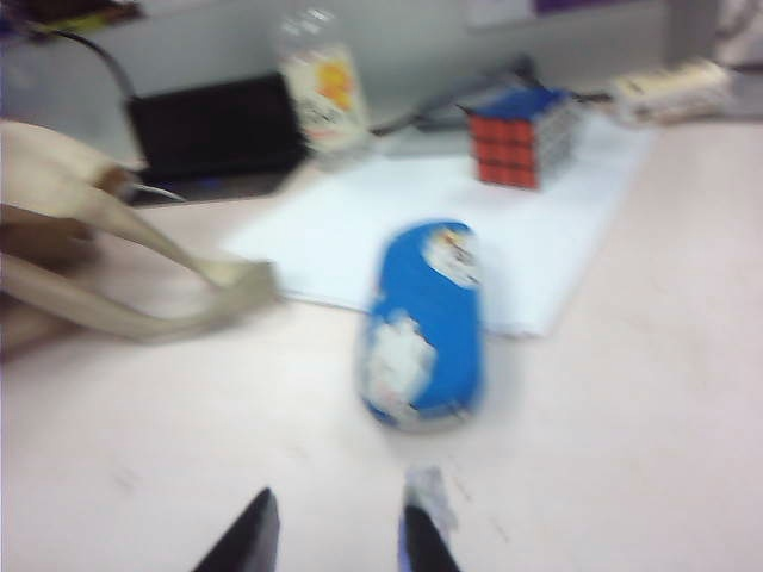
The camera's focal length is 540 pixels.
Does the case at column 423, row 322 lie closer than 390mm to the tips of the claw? yes
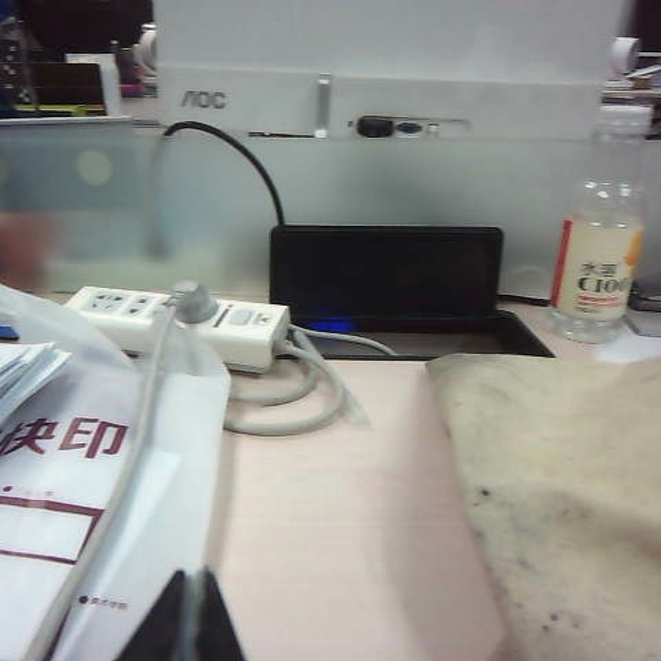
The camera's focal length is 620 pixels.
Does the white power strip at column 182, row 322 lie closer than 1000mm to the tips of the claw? yes
